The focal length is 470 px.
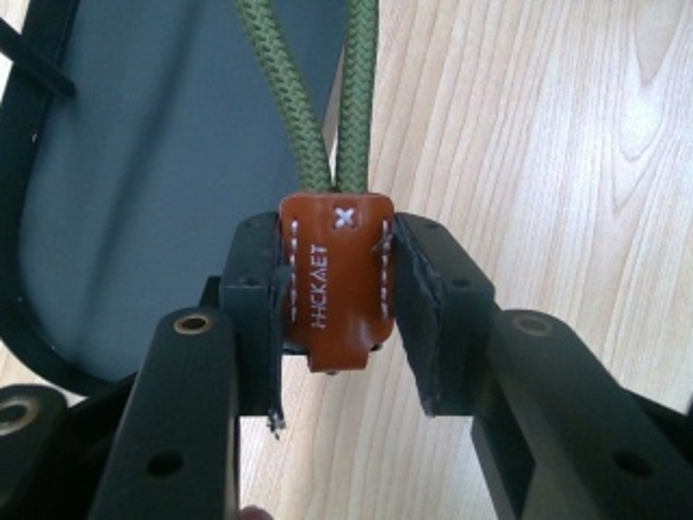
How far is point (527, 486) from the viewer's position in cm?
6.5

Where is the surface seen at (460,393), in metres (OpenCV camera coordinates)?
(0.020, 0.023, 0.084)

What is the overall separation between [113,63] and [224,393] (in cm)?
25.0

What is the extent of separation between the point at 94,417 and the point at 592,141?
0.916 feet

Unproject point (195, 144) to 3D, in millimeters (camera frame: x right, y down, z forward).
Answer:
(-82, -63, 249)

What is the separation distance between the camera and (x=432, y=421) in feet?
0.833

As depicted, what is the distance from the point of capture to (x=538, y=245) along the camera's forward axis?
26.3 cm

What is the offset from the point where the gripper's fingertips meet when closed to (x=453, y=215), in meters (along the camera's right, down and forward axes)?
(0.057, -0.026, 0.148)

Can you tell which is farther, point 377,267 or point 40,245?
point 40,245

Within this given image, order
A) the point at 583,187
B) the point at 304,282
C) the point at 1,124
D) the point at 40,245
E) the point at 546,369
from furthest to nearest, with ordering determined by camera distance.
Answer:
the point at 583,187 > the point at 40,245 > the point at 1,124 > the point at 304,282 > the point at 546,369

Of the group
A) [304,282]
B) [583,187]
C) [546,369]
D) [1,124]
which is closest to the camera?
[546,369]

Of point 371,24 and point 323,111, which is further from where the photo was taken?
point 323,111

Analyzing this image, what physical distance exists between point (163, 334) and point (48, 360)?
19.9 cm

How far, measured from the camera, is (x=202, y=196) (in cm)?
24.9

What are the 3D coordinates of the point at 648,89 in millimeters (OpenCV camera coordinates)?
(166, -94, 272)

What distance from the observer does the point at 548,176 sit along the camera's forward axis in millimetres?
265

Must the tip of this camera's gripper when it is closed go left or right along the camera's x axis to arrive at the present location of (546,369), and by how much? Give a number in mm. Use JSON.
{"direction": "right", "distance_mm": 27}

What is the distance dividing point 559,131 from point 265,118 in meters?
0.161

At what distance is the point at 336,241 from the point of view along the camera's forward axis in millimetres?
95

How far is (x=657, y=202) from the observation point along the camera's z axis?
0.885 ft

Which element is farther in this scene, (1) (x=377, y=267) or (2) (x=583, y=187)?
(2) (x=583, y=187)

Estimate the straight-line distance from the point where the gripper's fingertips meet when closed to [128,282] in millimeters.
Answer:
176

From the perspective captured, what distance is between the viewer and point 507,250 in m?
0.262

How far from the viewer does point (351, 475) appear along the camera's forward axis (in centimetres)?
24.9

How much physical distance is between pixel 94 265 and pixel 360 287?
0.200 meters

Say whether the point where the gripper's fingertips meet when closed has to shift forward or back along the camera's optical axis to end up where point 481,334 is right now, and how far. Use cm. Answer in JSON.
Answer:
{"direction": "back", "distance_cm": 3.1}

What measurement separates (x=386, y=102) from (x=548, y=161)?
0.094 metres
